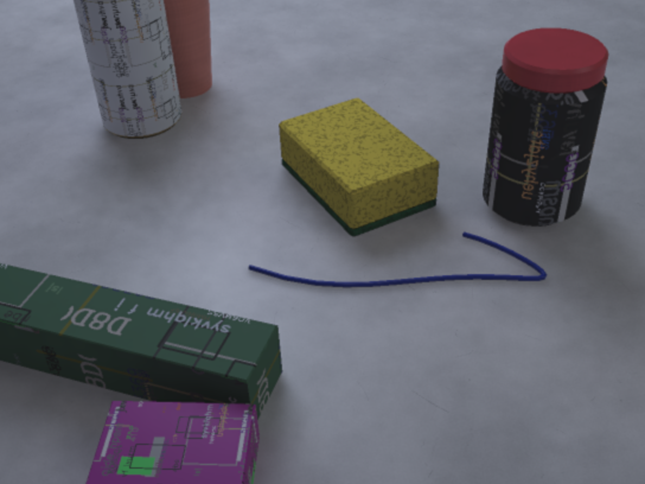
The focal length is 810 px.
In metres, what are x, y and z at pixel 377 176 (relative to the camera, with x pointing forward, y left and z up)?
(0.534, -0.036, 0.043)

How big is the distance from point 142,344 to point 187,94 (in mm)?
338

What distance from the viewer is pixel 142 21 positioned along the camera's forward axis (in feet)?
1.96

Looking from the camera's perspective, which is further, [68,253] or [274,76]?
[274,76]

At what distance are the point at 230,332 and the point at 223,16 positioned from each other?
0.50 m

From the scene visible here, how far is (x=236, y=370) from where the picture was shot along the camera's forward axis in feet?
1.32

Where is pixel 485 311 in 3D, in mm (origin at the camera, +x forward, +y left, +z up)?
(485, -97, -42)

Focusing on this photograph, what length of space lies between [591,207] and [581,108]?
0.10 metres

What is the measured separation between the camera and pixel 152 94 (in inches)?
24.88

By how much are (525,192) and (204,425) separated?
26.2cm

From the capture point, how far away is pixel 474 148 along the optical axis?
625 mm

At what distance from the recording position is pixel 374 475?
396 mm

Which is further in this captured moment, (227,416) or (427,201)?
(427,201)

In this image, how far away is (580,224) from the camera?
547 millimetres

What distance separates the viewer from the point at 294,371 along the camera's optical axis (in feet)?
1.48

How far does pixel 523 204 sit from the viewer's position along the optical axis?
532 mm
